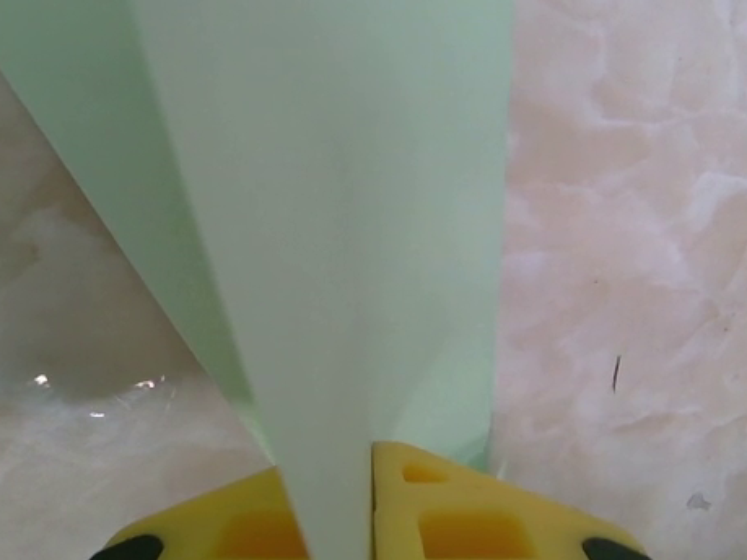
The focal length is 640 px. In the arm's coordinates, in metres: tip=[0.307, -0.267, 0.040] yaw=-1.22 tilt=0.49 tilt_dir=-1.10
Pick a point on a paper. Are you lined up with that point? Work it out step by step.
Paper: at (347, 168)
Going straight down, the gripper lands at: (312, 385)
Offset right in the image: about 0.007 m
Offset up in the image: about 0.038 m
Image right, in the arm's axes = (cos(yaw), sin(yaw)) = (cos(-1.22), sin(-1.22)) = (0.344, -0.939)
Image up, in the arm's axes = (-sin(yaw), cos(yaw)) = (0.939, 0.344)
Move = offset right * image right + offset up * image up = 0.007 * (0.344, -0.939) + 0.038 * (0.939, 0.344) = (0.038, 0.006) m
New position = tip + move = (0.307, -0.267) + (0.038, 0.006) = (0.345, -0.261) m
Distance to move = sqrt(0.038^2 + 0.006^2) = 0.038 m
Lined up (within 0.02 m)? 0.038 >= 0.02, so no
